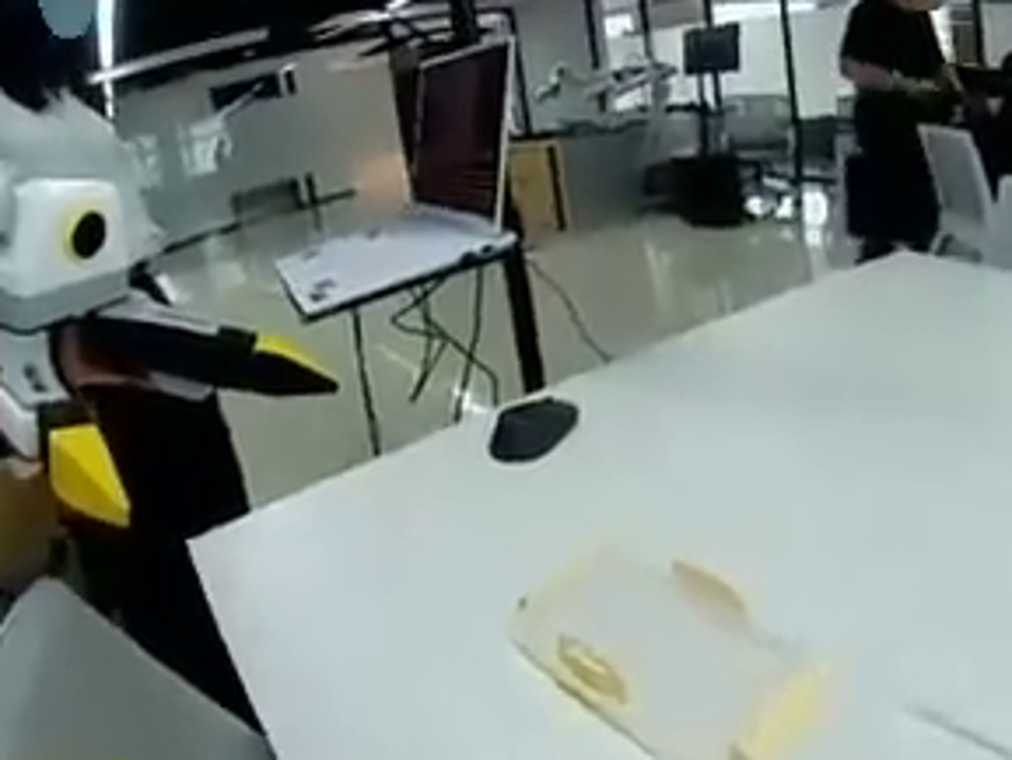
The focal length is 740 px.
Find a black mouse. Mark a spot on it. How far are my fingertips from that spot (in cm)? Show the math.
Where the fingertips would meet: pixel (621, 723), depth ≈ 12.8 cm
Black mouse: pixel (534, 429), depth ≈ 69.7 cm
Ahead = object depth - fingertip depth = 69.7 - 12.8 = 56.9 cm
Right of the fingertips ≈ -3.6 cm
Down from the fingertips ≈ -4.9 cm
Total distance = √(ahead² + right² + down²) = √(56.9² + (-3.6)² + (-4.9)²) = 57.2 cm
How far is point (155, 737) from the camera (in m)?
0.312
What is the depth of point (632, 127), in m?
5.141
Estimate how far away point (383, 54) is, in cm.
519.8
